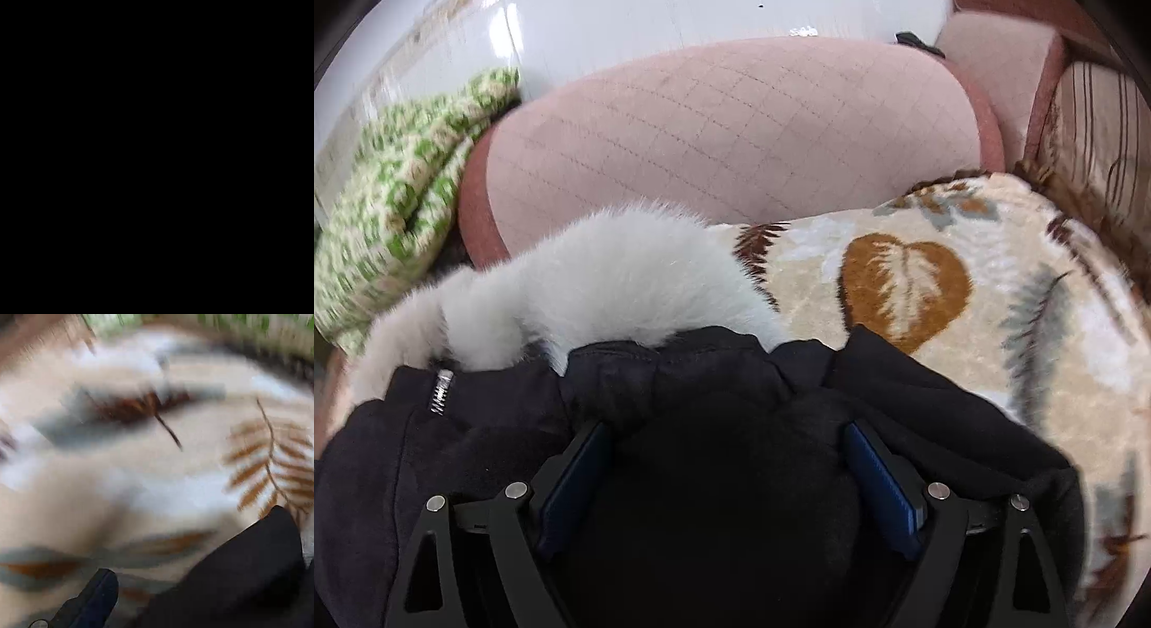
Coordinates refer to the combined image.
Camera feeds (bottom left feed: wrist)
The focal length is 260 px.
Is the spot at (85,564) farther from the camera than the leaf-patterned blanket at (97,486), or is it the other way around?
The leaf-patterned blanket at (97,486).
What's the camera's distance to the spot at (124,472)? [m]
0.212 m.
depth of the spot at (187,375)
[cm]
28.9 cm.
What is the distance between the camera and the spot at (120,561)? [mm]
165 mm.
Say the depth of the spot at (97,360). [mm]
311 mm.
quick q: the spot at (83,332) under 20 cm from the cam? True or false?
False.
